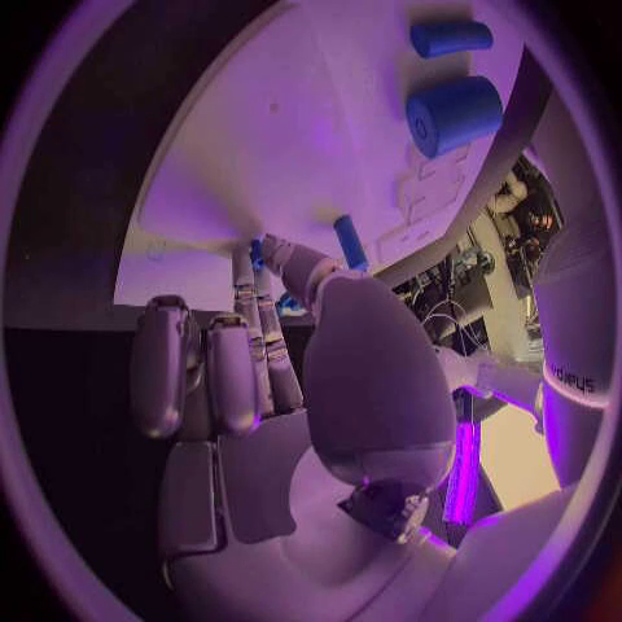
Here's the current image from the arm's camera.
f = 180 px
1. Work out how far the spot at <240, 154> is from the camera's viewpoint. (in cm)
7.2 cm, roughly.
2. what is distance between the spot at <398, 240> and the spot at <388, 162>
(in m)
They're about 0.149 m apart.
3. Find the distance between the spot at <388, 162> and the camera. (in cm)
Approximately 10.5 cm.
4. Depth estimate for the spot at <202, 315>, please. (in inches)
8.5 in, roughly.
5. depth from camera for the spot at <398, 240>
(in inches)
It's about 9.2 in away.
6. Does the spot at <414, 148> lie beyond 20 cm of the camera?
No.
